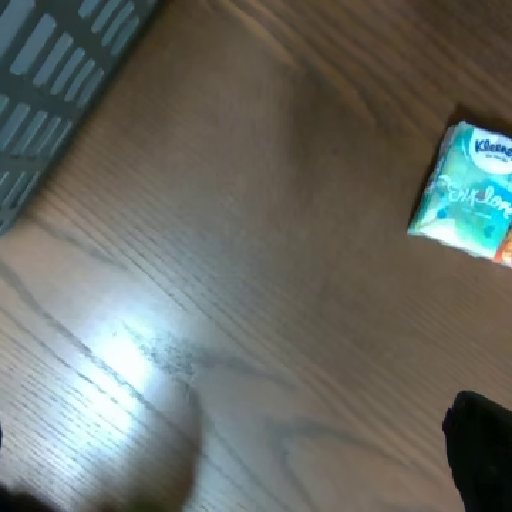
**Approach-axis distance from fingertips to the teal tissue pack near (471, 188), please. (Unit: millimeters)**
203 millimeters ahead.

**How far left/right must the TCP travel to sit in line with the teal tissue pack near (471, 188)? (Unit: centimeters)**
Best guess: 15.7 centimeters right.

